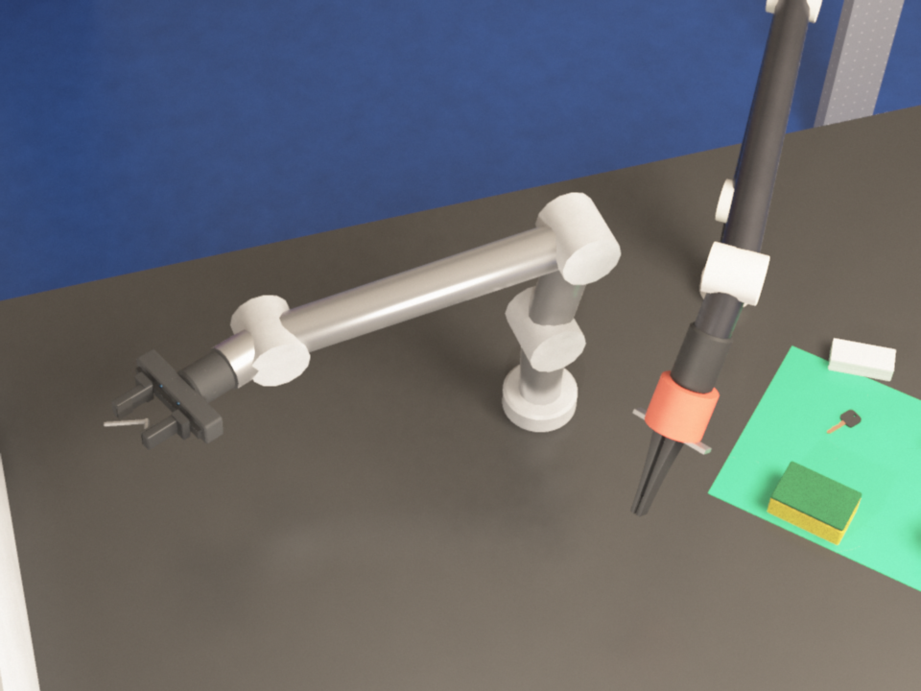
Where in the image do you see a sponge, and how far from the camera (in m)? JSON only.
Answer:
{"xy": [814, 502], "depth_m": 2.176}

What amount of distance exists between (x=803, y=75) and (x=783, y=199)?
138.4cm

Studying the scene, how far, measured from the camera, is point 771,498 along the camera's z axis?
2.184m

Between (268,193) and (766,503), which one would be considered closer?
(766,503)

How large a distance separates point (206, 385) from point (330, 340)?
16.0 cm

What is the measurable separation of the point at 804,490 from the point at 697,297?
0.369 metres

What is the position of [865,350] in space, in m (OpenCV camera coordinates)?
(0.553, 0.007, 2.349)

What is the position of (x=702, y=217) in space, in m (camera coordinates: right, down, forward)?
(0.356, -0.188, 2.530)

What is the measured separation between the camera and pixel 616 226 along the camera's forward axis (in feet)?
8.254

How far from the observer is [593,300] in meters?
2.428

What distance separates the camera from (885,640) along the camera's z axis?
2.101 metres

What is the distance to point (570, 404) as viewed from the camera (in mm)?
2274

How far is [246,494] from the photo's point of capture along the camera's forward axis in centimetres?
222.0

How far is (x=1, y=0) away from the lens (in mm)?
3973

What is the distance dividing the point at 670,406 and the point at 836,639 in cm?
40.0

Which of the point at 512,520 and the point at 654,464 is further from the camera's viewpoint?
the point at 512,520

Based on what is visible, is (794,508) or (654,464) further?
(794,508)

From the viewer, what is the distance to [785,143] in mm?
2627
